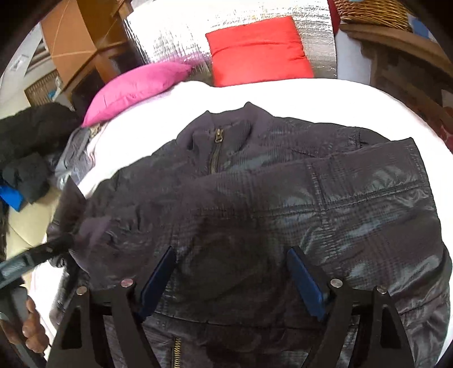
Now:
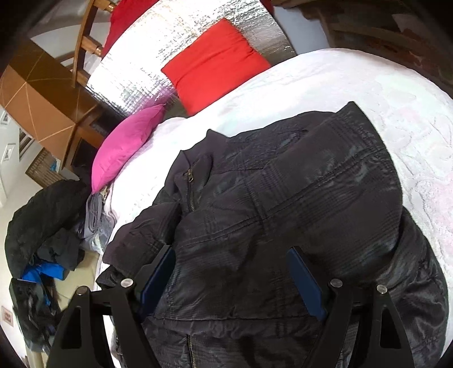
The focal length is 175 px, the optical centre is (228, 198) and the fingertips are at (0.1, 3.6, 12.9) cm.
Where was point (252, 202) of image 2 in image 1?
[313, 188]
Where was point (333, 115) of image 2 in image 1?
[398, 141]
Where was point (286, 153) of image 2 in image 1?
[353, 153]
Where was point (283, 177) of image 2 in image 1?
[349, 174]
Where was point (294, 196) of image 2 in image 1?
[358, 197]
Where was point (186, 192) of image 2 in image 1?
[209, 152]
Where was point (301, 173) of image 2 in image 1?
[368, 177]
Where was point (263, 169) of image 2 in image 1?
[325, 159]
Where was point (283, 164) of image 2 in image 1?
[350, 162]
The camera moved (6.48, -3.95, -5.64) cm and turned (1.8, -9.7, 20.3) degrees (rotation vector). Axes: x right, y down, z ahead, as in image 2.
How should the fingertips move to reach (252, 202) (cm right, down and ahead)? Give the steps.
In image 1: (313, 188)
Lens distortion: small
Corrected for the turn = (313, 188) rotated by (-1.8, 9.7, -20.3) degrees = (343, 155)
Parallax in x = 343 − 252 = 91 px
Pixels from centre = 343 − 228 = 115 px
Depth = (focal length × move right − pixels from centre × move ahead) ÷ parallax = (175 × 6.48 − 115 × (-5.64)) ÷ 91 = (1134 − (-648.6)) ÷ 91 = 1782.6 ÷ 91 = 19.6 cm
Right of the camera = (x − centre x) × depth ÷ focal length = (252 − 228) × 19.6 ÷ 175 = 2.7 cm
Down from the camera = (y − centre y) × depth ÷ focal length = (202 − 198) × 19.6 ÷ 175 = 0.4 cm
Offset = (right, down, depth) − fingertips = (2.7, 0.4, 19.6) − (0.1, 3.6, 12.9) = (2.6, -3.2, 6.7) cm
Is that point where the fingertips would close? no
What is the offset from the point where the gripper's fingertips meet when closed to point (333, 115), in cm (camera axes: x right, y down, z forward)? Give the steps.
In image 1: (398, 141)
Lens distortion: too large to triangulate
Depth by eye ≈ 14.6 cm
Right of the camera ≈ 11.2 cm
Down from the camera ≈ -8.9 cm
Offset = (right, down, depth) − fingertips = (11.2, -8.9, 14.6) − (0.1, 3.6, 12.9) = (11.1, -12.5, 1.7) cm
Is that point where the fingertips would close? no
